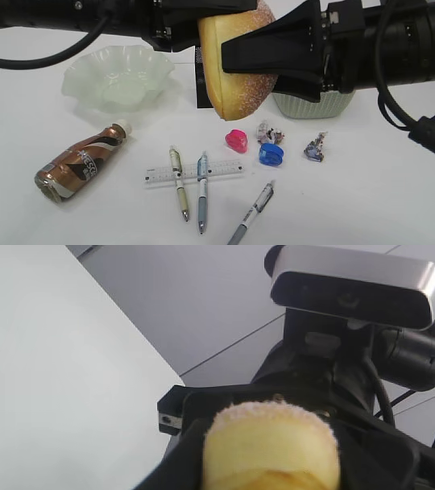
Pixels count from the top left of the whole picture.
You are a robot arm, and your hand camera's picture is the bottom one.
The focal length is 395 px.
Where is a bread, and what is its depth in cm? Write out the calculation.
Pixel: (271, 462)
Edge pixels: (202, 475), (340, 475)
Span in pixels = 340 - 202 = 138 px
Actual span ~ 3.0 cm
Distance = focal length * actual span / span in pixels = 395 * 3.0 / 138 = 8.6 cm
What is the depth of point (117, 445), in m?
0.52
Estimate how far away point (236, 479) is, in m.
0.08
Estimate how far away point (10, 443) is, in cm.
39.6
